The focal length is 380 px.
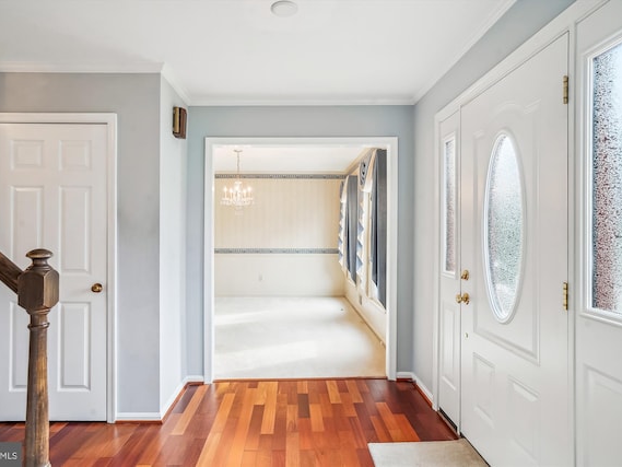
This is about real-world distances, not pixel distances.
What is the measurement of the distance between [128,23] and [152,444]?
2.55 meters

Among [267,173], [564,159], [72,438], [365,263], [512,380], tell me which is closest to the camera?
[564,159]

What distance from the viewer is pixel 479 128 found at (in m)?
2.25

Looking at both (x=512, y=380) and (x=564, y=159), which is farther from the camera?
(x=512, y=380)

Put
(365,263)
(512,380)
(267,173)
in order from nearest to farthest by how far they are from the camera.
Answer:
(512,380)
(365,263)
(267,173)

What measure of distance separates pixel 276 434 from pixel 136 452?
869 millimetres

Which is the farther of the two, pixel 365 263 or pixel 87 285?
pixel 365 263

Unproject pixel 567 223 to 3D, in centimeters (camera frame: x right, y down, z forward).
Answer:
(102, -4, 154)

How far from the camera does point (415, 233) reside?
11.2 feet

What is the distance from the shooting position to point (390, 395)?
3115mm

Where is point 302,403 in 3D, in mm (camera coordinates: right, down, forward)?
(-72, 1330, 2947)

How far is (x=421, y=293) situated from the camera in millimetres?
3256

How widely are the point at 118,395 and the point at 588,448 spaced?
2700mm

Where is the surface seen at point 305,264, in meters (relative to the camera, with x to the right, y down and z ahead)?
(-0.12, 0.62, 7.65)

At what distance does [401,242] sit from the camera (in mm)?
3440

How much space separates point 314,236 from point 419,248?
442 centimetres

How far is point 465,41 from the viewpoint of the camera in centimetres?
235

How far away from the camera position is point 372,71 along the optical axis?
2.78 meters

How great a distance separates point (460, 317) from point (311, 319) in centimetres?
343

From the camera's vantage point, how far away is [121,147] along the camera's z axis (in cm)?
260

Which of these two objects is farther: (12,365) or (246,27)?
(12,365)

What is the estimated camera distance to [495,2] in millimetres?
1965

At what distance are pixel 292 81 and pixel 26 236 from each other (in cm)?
224
